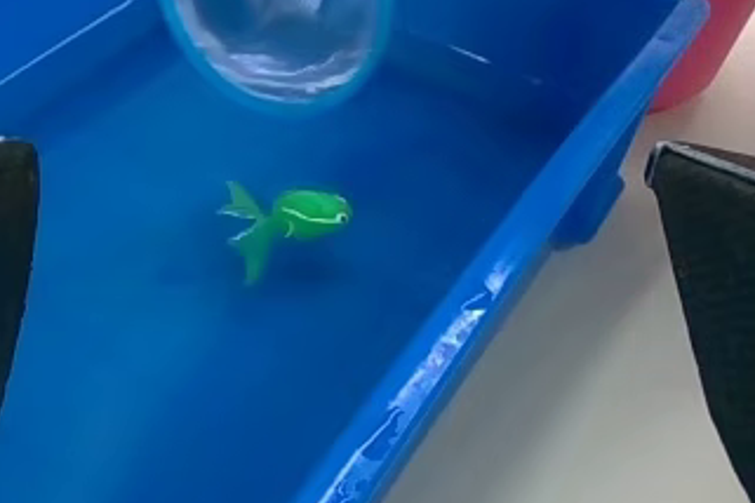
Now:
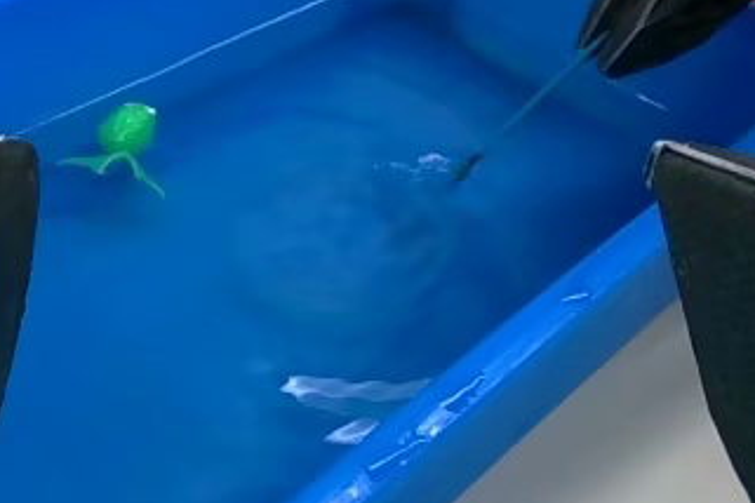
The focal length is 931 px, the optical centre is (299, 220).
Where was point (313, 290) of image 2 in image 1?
[187, 314]
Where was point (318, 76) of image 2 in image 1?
[151, 77]
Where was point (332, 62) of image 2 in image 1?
[164, 60]
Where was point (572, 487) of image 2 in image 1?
[487, 476]
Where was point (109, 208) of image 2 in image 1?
out of view
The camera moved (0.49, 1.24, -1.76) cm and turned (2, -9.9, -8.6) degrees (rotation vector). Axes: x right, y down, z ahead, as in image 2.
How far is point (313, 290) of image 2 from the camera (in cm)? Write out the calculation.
Same point in image 1: (187, 314)
Lens distortion: small
With the camera's turn undone = (187, 314) rotated by (-2, 9.9, 8.6) degrees = (333, 340)
Disparity in y = 340 - 290 = 50 px
Pixels from centre = 340 - 220 = 120 px
Depth = (focal length × move down - pixels from centre × move ahead) / disparity = (931 × 1.24 - 120 × (-1.76)) / 50 = (1154.44 - (-211.2)) / 50 = 1365.64 / 50 = 27.3 cm
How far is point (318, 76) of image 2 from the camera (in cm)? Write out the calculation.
Same point in image 1: (151, 77)
Lens distortion: small
With the camera's turn undone = (151, 77) rotated by (-2, 9.9, 8.6) degrees = (333, 103)
Disparity in y = 103 - 76 = 27 px
Pixels from centre = 103 - 220 = -117 px
Depth = (focal length × move down - pixels from centre × move ahead) / disparity = (931 × 1.24 - (-117) × (-1.76)) / 27 = (1154.44 - 205.92) / 27 = 948.52 / 27 = 35.1 cm
